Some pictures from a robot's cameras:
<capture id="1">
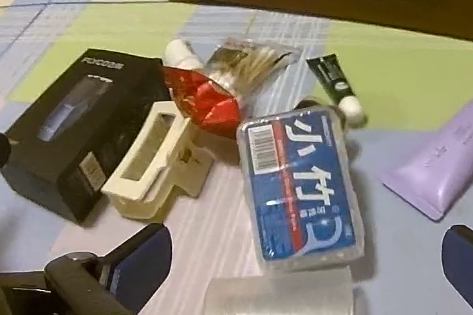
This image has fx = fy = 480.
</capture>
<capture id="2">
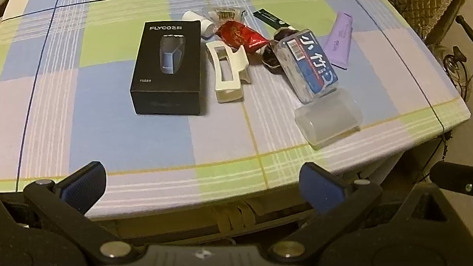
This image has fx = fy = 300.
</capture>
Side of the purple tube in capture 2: right.
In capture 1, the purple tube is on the right.
